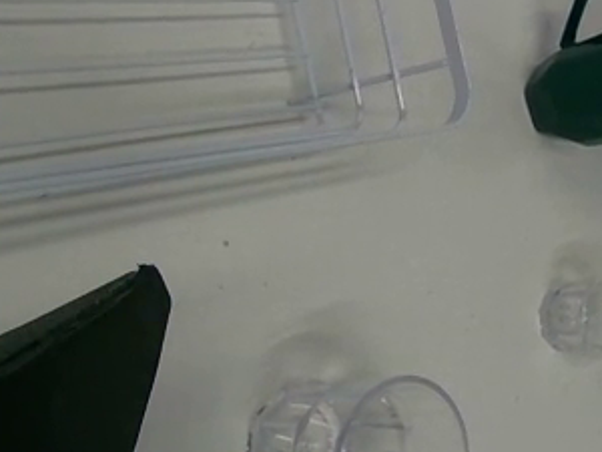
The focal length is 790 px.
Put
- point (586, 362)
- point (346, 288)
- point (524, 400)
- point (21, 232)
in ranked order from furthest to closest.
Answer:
point (586, 362)
point (524, 400)
point (346, 288)
point (21, 232)

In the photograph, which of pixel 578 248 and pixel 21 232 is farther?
pixel 578 248

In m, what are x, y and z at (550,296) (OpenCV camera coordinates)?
(0.185, 0.052, 0.564)

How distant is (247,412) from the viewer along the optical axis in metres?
0.417

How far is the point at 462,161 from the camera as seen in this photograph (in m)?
0.523

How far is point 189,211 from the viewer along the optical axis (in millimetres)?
408

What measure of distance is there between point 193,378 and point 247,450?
0.161 ft

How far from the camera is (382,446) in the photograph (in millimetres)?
429

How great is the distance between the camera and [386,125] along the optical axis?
48.9 centimetres

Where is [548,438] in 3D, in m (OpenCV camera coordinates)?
(0.178, 0.154, 0.552)

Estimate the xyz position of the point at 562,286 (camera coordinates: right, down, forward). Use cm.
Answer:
(19.7, 4.6, 57.4)

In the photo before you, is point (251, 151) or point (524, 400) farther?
point (524, 400)

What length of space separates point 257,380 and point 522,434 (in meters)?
0.219

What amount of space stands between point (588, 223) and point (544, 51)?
0.141 m

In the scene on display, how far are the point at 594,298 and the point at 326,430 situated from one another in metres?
0.253

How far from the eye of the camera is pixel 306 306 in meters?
0.442

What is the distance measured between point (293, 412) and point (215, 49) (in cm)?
19.6

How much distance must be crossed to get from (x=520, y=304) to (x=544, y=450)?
10.7 cm

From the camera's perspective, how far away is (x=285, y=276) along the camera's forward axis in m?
0.437

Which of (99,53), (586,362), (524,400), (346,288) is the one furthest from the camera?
(586,362)

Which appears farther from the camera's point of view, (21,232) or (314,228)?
(314,228)

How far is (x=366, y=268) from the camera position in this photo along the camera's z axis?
1.538 feet

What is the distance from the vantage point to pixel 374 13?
1.606ft
